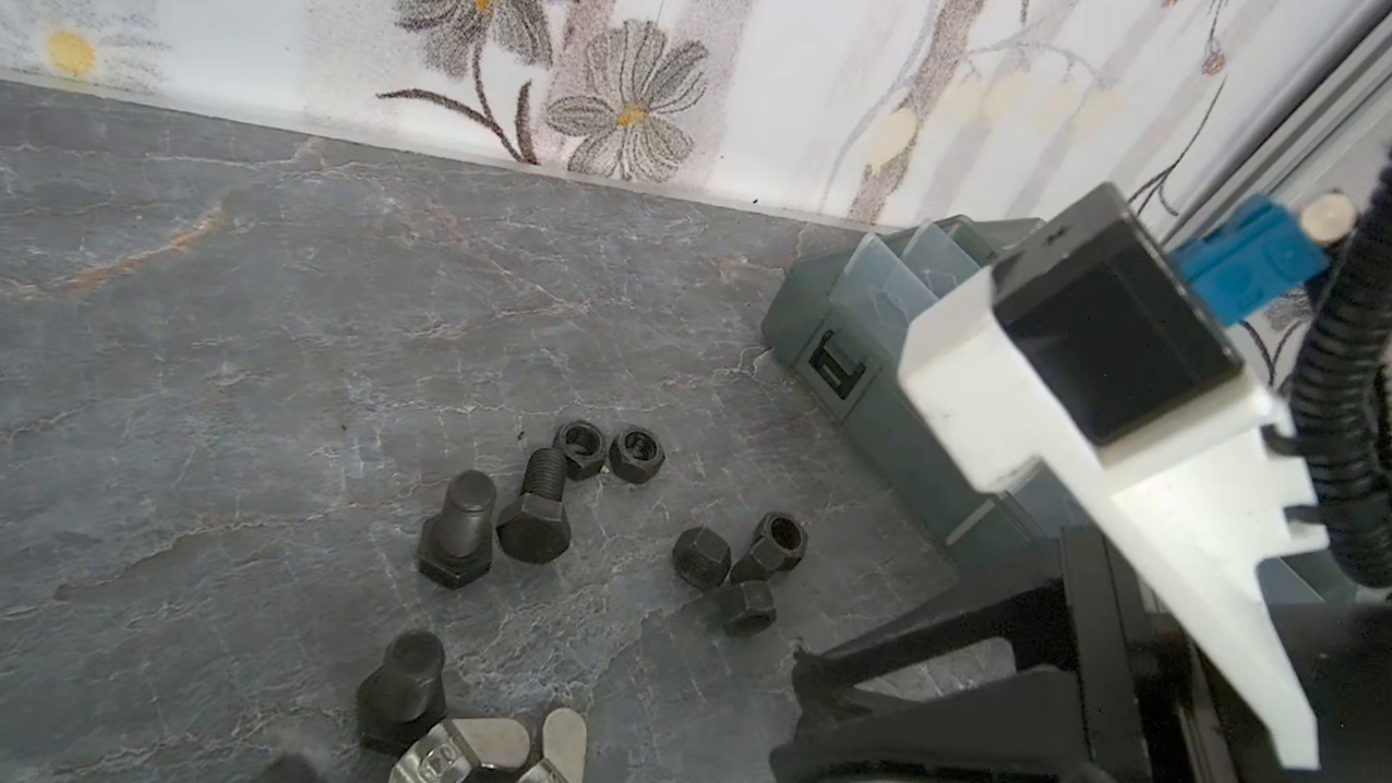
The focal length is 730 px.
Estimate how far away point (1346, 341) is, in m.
0.114
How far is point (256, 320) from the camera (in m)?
0.293
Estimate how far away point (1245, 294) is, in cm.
11.8
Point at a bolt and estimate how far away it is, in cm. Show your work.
Position in the image: (535, 518)
Endpoints: (529, 457), (535, 563)
Size in pixels = sqrt((535 - 529)^2 + (563 - 457)^2) = 106 px
Physical size ≈ 3.8 cm
Distance from the camera = focal length * physical size / size in pixels = 730 * 3.8 / 106 = 26.2 cm
